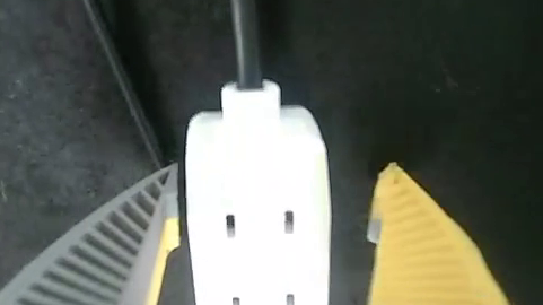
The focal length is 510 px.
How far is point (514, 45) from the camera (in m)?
0.11
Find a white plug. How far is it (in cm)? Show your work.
Pixel: (257, 170)
Endpoints: (188, 211), (330, 203)
Apparent span = sqrt((330 - 188)**2 + (211 - 203)**2) = 142 px
Physical span ~ 2.9 cm
Depth = focal length * physical span / apparent span = 510 * 2.9 / 142 = 10.4 cm
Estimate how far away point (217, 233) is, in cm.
10.5
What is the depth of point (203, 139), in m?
0.10
